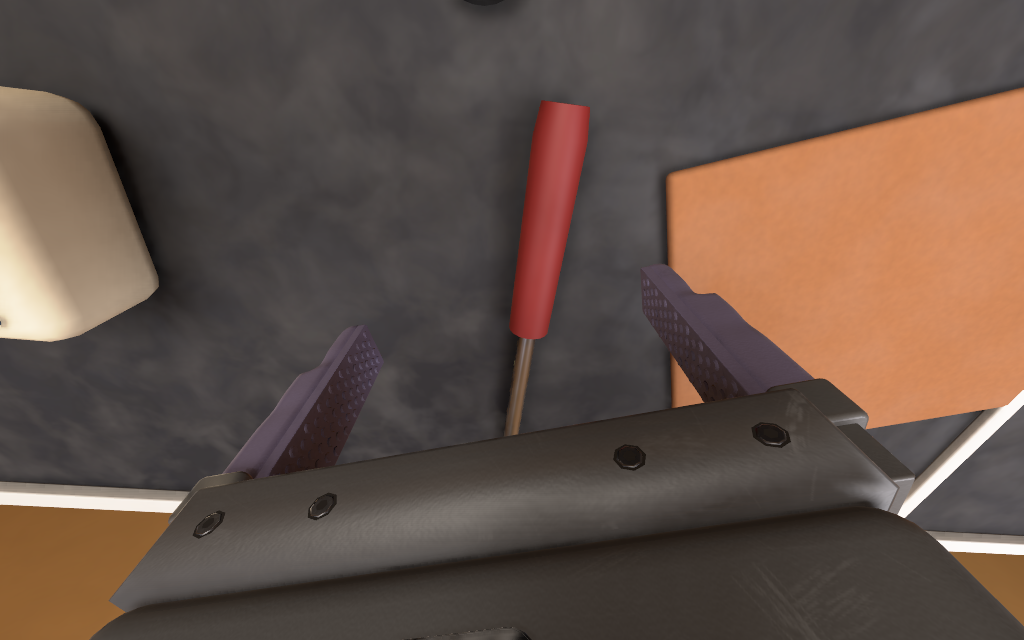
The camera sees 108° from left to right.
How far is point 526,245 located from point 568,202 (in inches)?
1.27

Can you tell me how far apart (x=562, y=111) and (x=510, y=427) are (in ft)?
0.707

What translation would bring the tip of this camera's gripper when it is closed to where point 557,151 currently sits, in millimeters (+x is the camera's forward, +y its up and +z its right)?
(26, 80, 25)

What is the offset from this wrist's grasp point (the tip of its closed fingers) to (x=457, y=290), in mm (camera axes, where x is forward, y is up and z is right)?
(92, 18, -32)

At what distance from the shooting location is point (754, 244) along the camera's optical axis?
22.4cm

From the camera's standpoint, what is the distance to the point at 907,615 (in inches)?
1.38

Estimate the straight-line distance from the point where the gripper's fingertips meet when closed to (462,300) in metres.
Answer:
0.101

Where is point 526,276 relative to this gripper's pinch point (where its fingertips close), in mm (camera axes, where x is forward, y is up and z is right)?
(63, 24, 12)

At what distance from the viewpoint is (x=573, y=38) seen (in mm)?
179

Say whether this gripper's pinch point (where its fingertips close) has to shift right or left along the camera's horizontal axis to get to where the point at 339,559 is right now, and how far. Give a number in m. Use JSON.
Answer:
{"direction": "left", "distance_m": 0.021}

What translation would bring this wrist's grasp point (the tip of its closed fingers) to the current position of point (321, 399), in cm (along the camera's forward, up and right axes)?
(-3.8, -2.6, -5.5)

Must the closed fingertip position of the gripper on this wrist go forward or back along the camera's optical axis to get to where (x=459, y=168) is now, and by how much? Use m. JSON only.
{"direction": "forward", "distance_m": 0.055}

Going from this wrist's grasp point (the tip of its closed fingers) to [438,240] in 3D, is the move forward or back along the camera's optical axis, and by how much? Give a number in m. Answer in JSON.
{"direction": "forward", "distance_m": 0.075}

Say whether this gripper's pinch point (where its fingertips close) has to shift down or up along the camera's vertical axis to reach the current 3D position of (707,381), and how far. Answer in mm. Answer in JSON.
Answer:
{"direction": "down", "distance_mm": 18}

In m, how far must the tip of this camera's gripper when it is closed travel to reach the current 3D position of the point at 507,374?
0.134

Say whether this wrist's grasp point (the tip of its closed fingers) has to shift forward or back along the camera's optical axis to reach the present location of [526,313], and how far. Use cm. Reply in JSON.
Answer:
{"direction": "forward", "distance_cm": 7.5}

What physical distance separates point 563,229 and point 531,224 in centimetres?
1.8

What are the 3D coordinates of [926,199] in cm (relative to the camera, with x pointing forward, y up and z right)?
(21.2, 6.9, 23.6)

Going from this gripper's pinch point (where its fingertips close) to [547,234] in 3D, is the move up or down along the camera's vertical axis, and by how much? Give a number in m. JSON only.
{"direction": "up", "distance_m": 0.045}

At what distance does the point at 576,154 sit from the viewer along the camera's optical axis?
0.182 m
